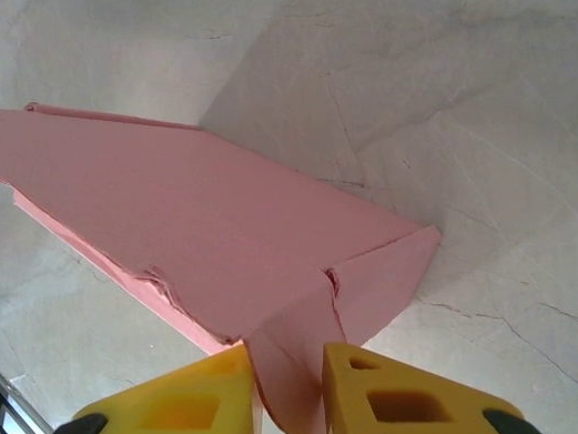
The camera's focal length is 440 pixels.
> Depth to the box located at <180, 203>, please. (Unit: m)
0.128 m or so.
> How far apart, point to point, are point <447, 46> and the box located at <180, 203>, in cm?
The distance is about 13.5 cm.
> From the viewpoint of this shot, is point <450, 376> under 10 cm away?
No
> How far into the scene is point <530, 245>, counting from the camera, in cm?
17.4 cm or so.
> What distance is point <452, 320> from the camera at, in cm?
About 19.2 cm from the camera.
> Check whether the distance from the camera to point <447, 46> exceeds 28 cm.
No
